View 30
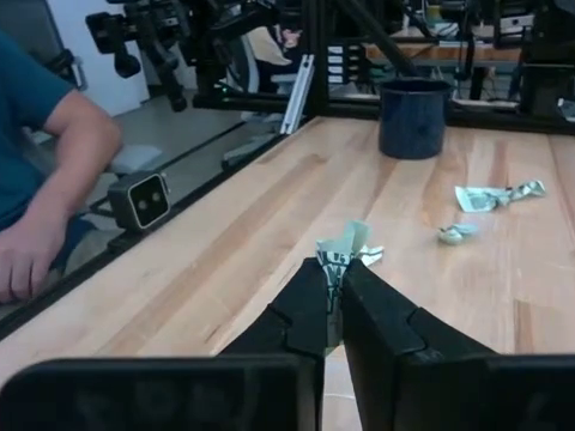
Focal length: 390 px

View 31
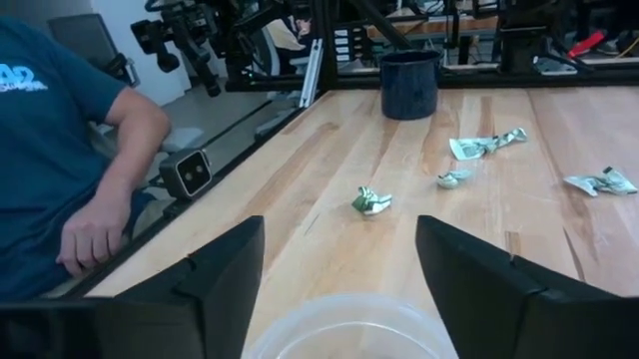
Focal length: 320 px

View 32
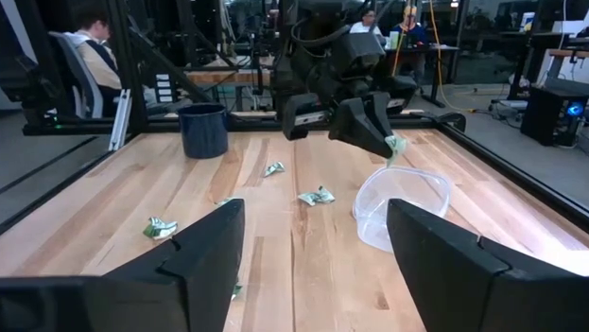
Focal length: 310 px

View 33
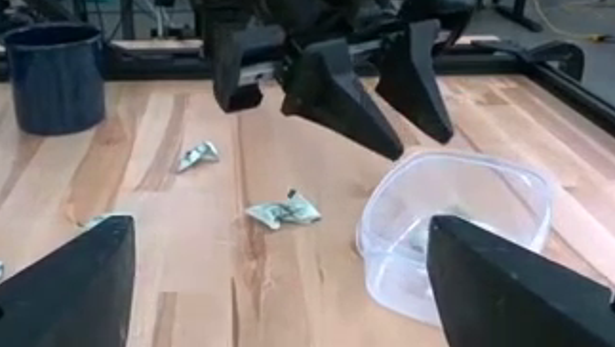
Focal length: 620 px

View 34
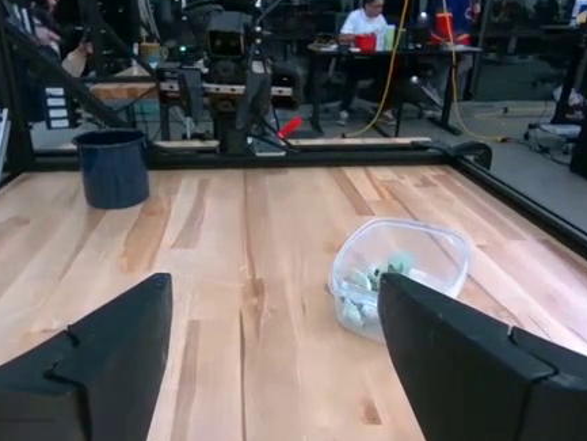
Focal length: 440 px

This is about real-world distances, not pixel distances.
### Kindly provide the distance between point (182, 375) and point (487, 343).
27.8 centimeters

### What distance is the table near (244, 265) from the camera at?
45.7 centimeters

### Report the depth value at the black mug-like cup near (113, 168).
55.5 centimeters

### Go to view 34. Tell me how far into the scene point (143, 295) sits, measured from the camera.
8.7 centimeters

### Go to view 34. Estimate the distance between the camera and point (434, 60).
384.6 centimeters

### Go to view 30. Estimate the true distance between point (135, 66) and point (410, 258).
56.5 centimeters

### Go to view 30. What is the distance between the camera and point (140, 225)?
36.8 centimeters

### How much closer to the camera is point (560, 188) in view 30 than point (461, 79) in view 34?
380.5 centimeters

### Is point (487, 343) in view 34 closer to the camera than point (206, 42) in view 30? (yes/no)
Yes

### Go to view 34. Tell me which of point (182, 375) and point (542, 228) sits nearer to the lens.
Point (182, 375)

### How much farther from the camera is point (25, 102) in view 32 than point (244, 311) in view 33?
34.5 centimeters

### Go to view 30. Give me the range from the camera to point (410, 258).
32.6 centimeters

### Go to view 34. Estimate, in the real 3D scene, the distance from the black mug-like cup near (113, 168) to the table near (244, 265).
23.7 centimeters

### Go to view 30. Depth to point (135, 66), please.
65.9 centimeters

